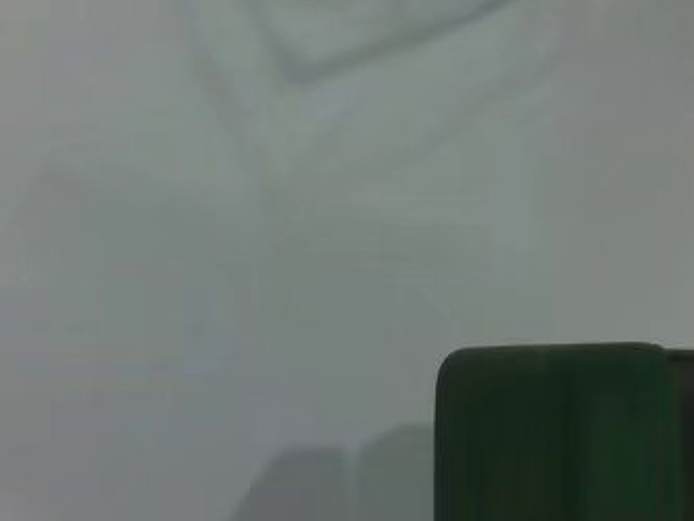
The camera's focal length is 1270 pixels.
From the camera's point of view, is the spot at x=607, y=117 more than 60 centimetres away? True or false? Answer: false
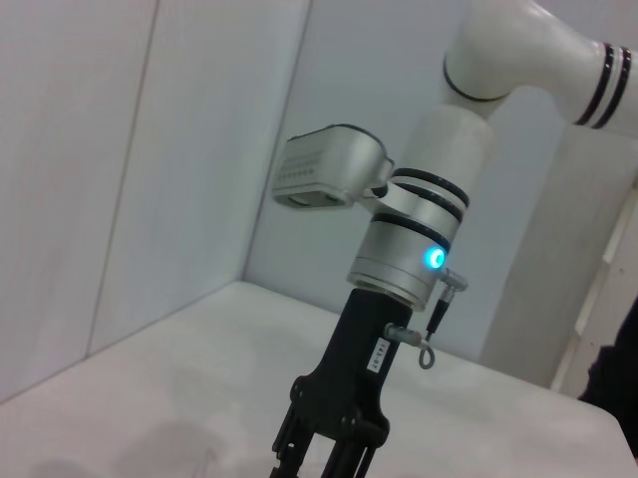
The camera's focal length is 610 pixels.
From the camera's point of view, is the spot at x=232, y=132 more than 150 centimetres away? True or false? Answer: false
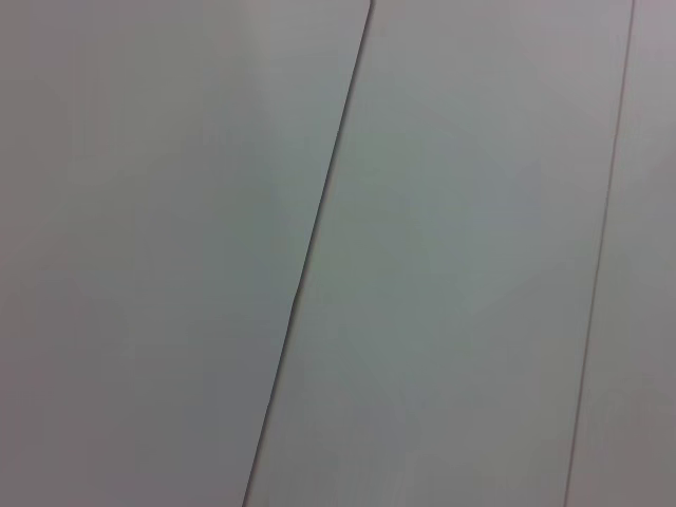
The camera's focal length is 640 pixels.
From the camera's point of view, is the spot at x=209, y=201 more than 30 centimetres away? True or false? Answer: true
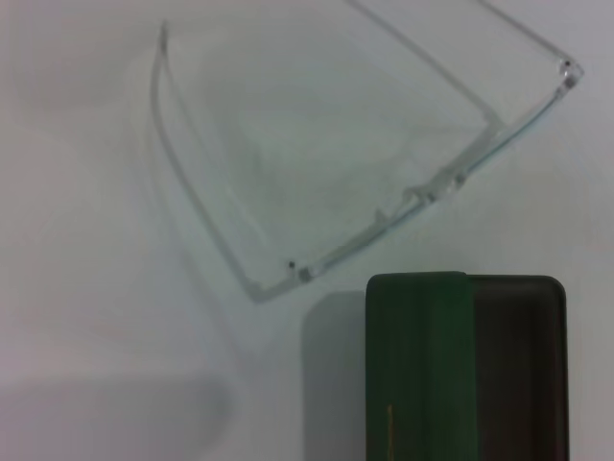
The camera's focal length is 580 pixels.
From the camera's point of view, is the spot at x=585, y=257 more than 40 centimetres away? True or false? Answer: false
